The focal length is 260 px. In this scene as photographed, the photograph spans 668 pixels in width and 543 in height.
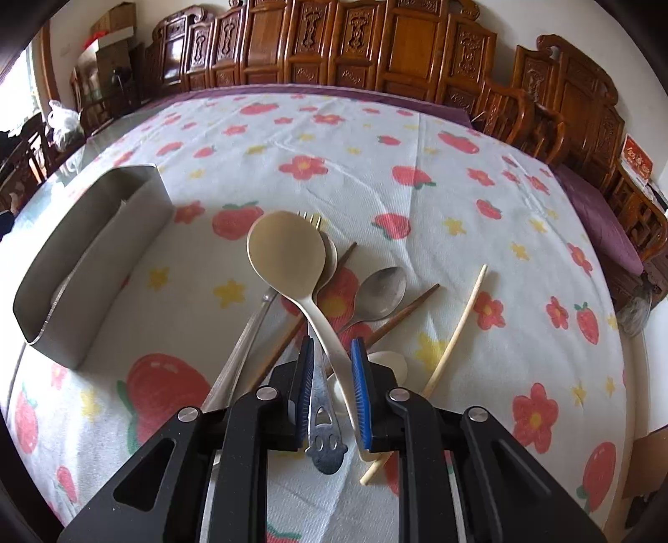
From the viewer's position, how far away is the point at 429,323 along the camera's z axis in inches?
6.71

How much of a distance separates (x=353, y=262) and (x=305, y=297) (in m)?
0.053

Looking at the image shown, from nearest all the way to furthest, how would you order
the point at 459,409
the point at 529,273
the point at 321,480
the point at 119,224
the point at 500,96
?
the point at 321,480
the point at 459,409
the point at 119,224
the point at 529,273
the point at 500,96

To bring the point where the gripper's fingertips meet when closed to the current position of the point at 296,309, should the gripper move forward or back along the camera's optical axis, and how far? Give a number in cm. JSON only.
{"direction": "forward", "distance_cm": 4.4}

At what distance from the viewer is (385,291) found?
0.570 feet

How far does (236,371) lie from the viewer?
146 millimetres

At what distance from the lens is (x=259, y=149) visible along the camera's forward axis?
11.81 inches

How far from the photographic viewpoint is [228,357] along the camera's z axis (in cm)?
15.1

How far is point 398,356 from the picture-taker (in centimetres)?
15.6

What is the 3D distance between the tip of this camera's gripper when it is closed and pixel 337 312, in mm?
46

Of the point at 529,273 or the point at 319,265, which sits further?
the point at 529,273

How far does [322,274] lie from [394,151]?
231mm

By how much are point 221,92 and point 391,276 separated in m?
1.318

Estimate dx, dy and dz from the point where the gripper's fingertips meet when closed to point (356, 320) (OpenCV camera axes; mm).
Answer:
(15, -11, 40)

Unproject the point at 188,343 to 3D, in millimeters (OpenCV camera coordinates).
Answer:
(-99, 43, 153)

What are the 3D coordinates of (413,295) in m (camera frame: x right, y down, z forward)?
(0.059, 0.010, 0.183)

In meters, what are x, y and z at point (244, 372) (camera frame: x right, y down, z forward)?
(-0.054, 0.056, 0.146)

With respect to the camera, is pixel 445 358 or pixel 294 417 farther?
pixel 445 358

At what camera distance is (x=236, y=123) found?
1.198ft

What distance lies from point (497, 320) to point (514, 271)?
0.067 meters

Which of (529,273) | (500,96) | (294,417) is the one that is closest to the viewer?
(294,417)

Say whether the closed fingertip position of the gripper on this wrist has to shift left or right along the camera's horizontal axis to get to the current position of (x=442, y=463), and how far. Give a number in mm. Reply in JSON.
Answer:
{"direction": "right", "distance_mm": 27}

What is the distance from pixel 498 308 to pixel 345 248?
137 millimetres

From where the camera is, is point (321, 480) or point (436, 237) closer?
point (321, 480)

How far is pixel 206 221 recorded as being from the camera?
0.722 feet

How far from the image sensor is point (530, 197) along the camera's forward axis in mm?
284

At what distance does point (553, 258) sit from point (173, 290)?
388 millimetres
